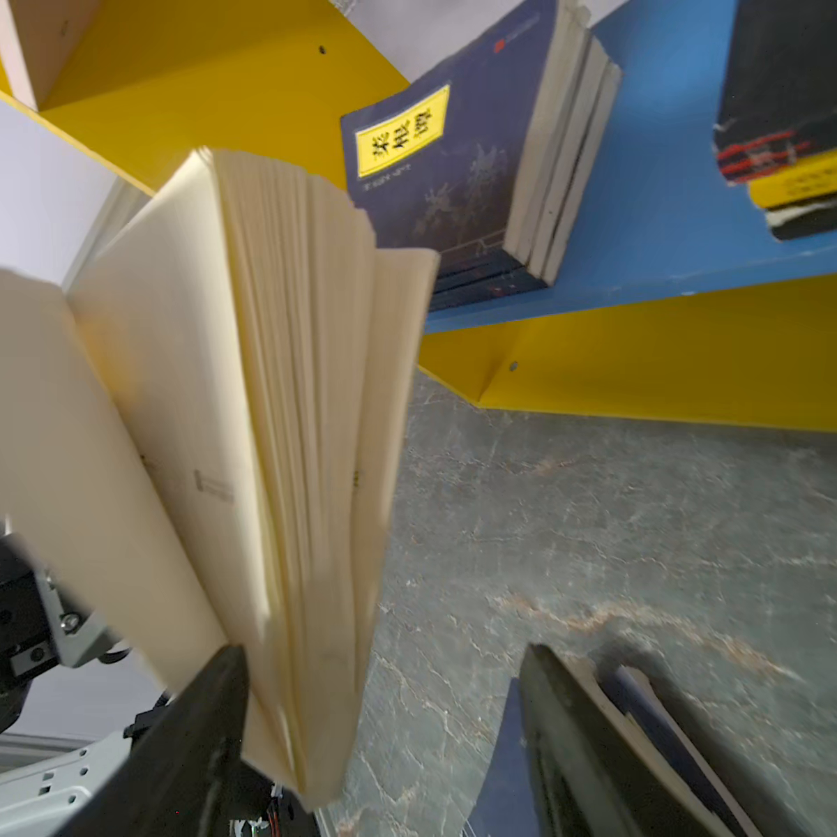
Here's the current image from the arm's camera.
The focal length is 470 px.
Would nudging the camera rightward bring the pages @ (270, 436) closer to the middle of the view? Answer: No.
Ignoring the half of the frame that the pages @ (270, 436) is missing from, which half remains to look at, right or left? Answer: Left.
